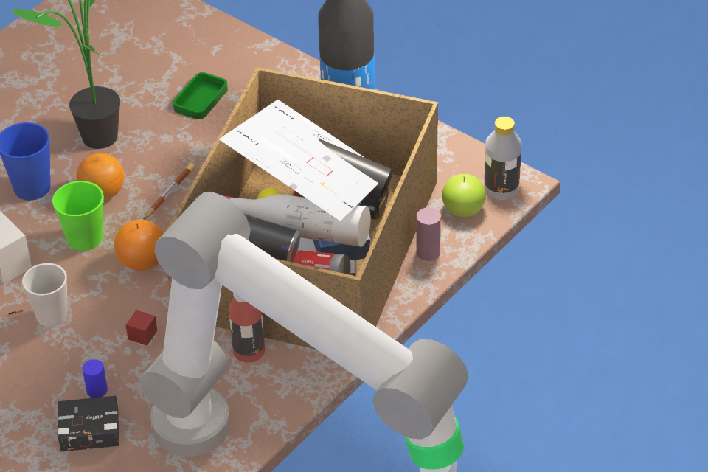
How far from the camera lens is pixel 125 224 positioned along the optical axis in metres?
2.889

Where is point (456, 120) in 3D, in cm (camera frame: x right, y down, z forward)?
(24.6, -27.6, 449.9)

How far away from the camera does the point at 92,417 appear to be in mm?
2668

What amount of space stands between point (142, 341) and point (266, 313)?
49.9 centimetres

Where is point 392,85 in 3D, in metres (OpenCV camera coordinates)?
(0.095, -0.369, 4.596)

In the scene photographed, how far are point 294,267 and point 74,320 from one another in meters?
0.384

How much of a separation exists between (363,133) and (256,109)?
17.6cm

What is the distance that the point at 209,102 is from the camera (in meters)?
3.167

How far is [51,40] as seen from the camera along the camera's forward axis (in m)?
3.318

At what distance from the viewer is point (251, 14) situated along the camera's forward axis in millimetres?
4804

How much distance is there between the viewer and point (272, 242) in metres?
2.736

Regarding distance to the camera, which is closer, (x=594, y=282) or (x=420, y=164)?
(x=420, y=164)

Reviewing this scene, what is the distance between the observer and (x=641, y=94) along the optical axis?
4554mm

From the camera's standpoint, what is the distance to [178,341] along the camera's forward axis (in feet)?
8.199

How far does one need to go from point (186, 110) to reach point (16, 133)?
0.990 feet

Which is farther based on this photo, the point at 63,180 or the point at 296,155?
the point at 63,180

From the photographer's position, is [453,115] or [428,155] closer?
[428,155]
